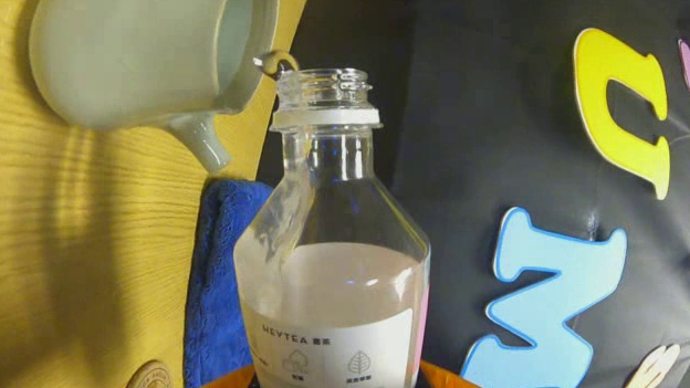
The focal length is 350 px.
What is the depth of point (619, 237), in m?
0.454
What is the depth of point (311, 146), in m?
0.092
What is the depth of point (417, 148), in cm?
42.4
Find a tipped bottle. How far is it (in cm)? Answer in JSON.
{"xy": [332, 294], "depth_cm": 8.4}
